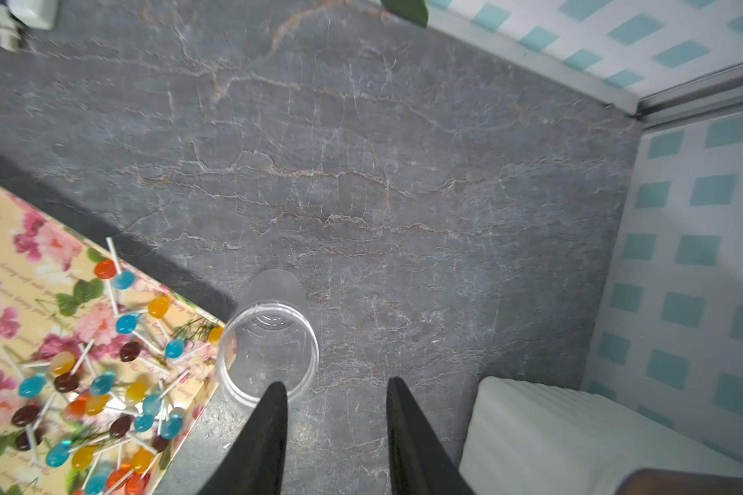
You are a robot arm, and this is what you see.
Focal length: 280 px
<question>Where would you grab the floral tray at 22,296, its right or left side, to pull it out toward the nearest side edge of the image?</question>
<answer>left</answer>
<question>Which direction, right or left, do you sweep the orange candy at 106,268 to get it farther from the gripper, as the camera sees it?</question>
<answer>left</answer>
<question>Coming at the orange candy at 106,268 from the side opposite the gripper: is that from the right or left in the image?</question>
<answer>left</answer>
